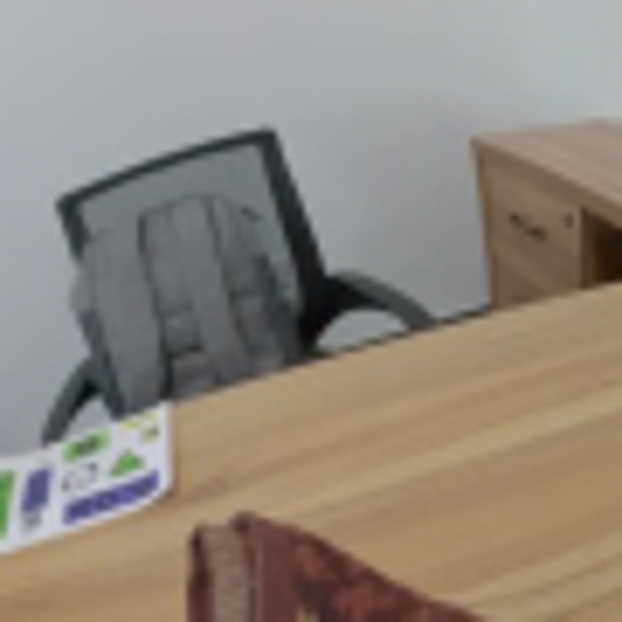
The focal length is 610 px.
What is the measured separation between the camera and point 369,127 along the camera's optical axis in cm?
156.7

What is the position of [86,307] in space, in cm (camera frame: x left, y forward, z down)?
(36.0, 94.0, -1.9)

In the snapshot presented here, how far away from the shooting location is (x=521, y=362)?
51.1 centimetres

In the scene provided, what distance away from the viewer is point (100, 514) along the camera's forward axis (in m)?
0.45

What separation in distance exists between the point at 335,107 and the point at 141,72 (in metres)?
0.49

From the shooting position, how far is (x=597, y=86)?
1.39m

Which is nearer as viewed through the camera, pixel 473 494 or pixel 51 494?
pixel 473 494

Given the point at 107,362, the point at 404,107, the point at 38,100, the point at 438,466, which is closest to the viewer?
the point at 438,466

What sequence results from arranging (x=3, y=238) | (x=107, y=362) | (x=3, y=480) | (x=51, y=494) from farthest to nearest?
(x=3, y=238) > (x=107, y=362) > (x=3, y=480) > (x=51, y=494)

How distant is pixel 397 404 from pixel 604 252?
657mm

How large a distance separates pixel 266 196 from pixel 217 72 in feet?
1.86

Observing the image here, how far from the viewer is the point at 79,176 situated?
1.44 metres

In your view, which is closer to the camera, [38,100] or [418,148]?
[38,100]

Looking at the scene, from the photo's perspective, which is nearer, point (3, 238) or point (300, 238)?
point (300, 238)

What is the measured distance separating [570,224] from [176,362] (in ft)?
2.30

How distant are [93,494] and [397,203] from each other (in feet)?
4.40

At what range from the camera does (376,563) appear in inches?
13.94

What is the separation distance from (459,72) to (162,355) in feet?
3.86

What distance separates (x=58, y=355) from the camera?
159.0 centimetres

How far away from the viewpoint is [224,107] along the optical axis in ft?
4.81

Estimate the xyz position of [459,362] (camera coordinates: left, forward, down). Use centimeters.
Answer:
(-13.2, 53.0, 4.2)

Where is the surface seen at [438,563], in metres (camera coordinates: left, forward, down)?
(-0.081, 0.343, 0.151)

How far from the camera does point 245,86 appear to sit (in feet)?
4.78
